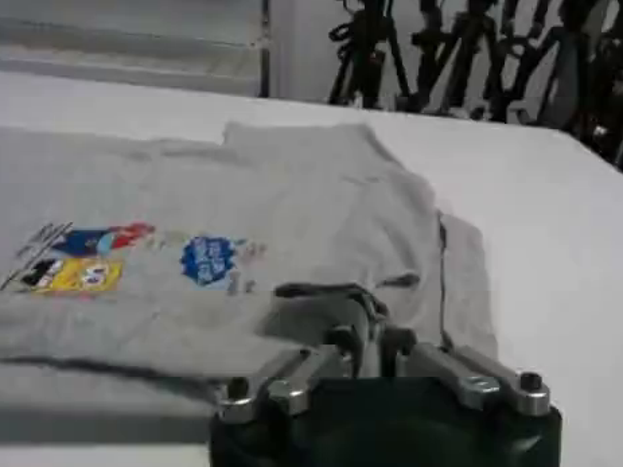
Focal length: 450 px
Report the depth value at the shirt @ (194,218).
It's roughly 350 mm from the lens.

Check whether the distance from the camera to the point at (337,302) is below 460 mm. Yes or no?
yes

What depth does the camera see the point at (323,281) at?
Depth: 286 mm.

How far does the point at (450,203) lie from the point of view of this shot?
Somewhere near 404 mm.

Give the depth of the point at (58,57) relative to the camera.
Approximately 1073 mm.

